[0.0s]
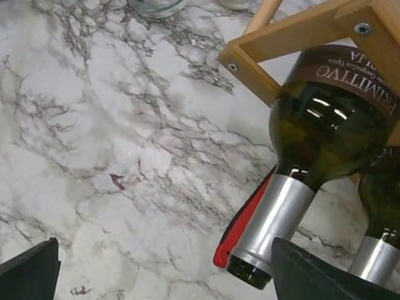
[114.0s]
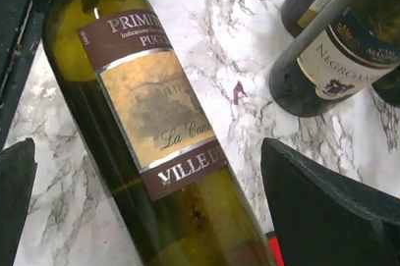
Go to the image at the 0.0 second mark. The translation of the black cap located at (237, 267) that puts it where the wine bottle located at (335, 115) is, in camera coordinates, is 53 mm right, 89 mm up and 14 mm back.
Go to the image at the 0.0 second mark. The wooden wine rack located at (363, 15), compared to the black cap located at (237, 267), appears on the right side in the image.
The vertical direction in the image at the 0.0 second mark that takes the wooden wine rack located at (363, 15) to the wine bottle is down.
